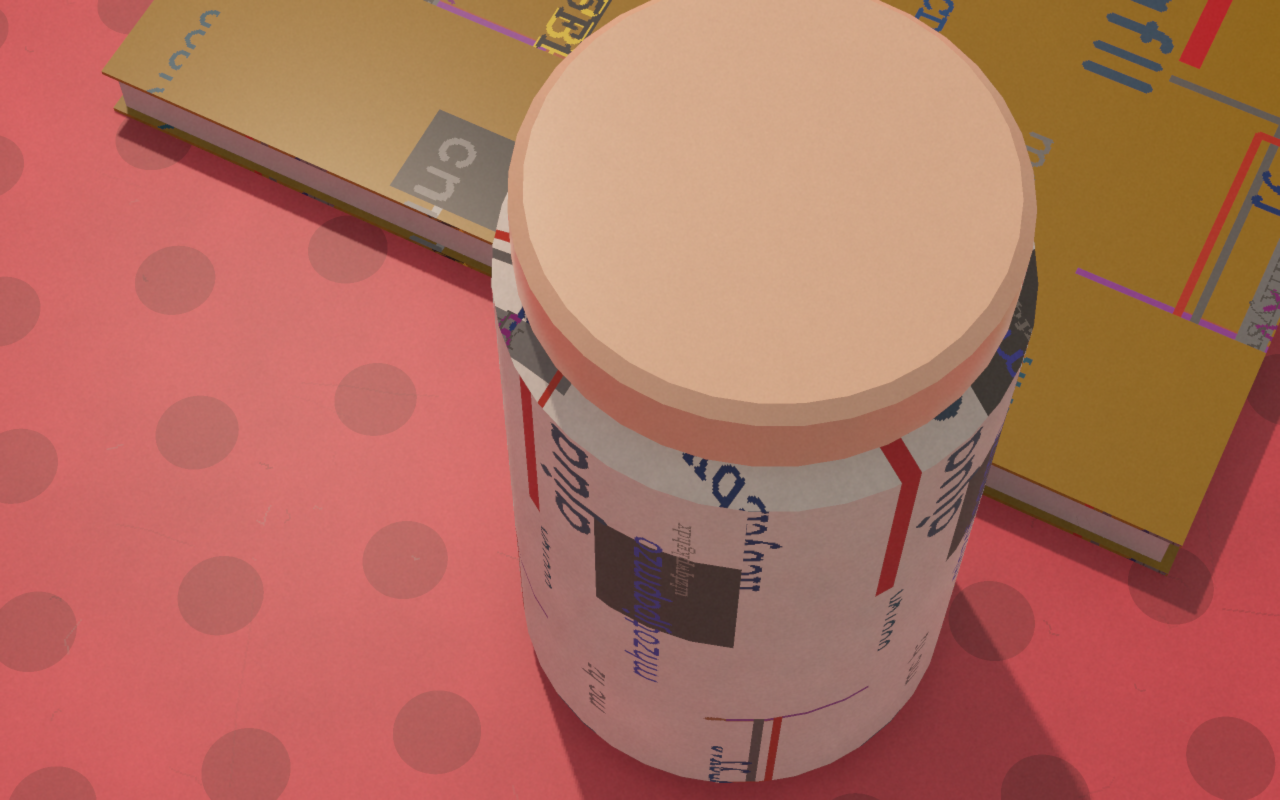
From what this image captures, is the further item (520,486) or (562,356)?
(520,486)

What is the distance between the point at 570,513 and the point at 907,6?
0.563 ft

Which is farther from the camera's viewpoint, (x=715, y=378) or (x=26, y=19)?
(x=26, y=19)

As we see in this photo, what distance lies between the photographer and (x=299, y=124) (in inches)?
17.54

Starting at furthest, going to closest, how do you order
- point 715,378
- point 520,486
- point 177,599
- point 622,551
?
1. point 177,599
2. point 520,486
3. point 622,551
4. point 715,378

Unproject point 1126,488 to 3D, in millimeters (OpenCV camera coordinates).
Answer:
(84, 15, 412)

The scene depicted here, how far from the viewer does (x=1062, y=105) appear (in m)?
0.45

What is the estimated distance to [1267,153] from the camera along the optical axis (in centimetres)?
44.4

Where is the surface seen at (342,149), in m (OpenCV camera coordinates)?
(-0.055, -0.046, 0.443)

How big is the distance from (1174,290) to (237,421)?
0.17m

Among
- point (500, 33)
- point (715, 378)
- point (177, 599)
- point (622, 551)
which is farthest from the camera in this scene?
point (500, 33)

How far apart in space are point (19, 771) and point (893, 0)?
8.45 inches

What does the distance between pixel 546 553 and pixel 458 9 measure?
14.6cm

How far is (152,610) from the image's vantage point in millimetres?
414

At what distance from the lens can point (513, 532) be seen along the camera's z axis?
0.42 meters

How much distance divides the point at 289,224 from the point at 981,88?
0.18 m

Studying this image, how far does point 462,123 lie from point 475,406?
0.178 feet

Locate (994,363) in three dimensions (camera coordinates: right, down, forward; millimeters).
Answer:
(46, -5, 307)

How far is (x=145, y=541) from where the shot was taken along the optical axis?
42.0 cm

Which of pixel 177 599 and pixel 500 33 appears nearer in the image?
pixel 177 599

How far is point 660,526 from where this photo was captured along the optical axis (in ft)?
1.02

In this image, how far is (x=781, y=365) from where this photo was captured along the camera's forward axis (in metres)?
0.29

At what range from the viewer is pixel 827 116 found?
0.998 ft
